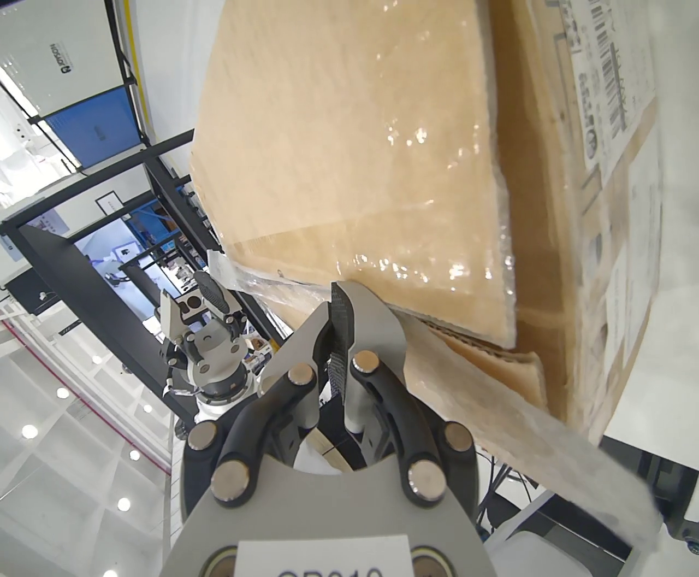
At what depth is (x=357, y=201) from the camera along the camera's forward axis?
0.106m

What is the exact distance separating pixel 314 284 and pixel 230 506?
0.121 m

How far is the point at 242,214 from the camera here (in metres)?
0.207

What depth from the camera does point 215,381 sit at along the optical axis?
30.3 cm

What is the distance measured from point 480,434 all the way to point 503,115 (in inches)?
4.85

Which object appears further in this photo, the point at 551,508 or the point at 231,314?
the point at 551,508

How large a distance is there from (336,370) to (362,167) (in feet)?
0.265

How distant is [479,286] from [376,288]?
0.142ft

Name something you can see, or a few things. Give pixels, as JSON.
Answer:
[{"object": "white shipping label", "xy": [606, 71]}]

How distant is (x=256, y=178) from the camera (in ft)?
0.535

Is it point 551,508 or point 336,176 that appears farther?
point 551,508

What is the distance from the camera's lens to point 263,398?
0.077 m

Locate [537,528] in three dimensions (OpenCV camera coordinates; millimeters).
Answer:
(431, 517, 537)

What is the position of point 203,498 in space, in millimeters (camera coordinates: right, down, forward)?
(-29, 43, 54)

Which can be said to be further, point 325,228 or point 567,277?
point 325,228

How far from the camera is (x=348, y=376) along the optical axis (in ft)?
0.275

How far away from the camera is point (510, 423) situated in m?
0.095

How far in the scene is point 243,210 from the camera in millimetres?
202
